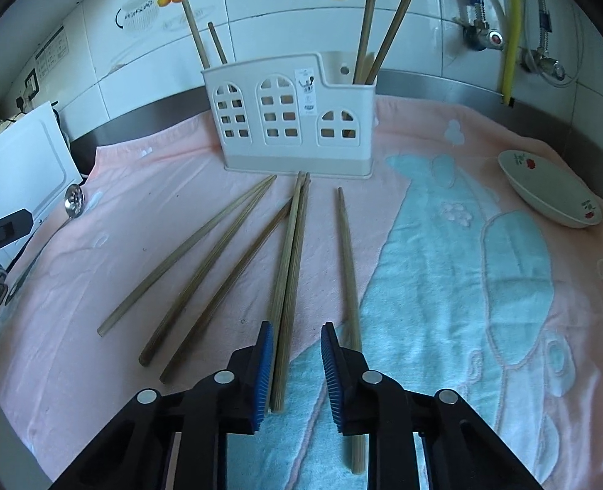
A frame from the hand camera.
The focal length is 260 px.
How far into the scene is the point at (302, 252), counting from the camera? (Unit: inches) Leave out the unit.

7.8

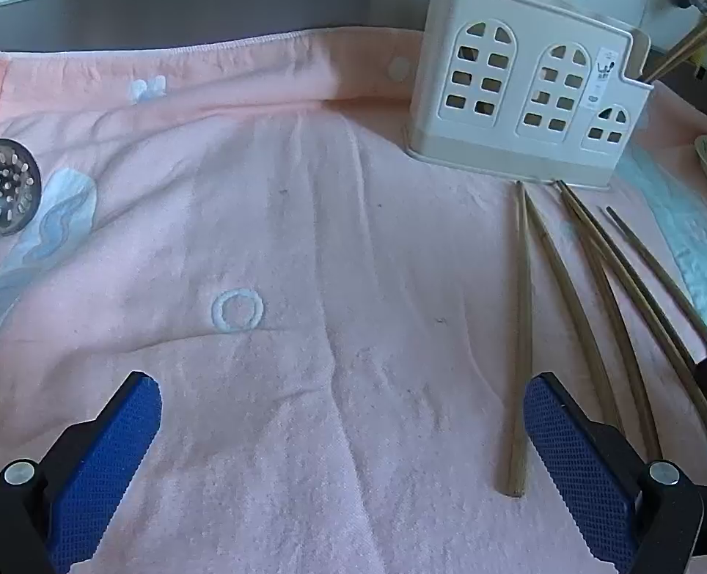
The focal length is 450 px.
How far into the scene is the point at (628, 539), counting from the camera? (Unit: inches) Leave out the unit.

2.3

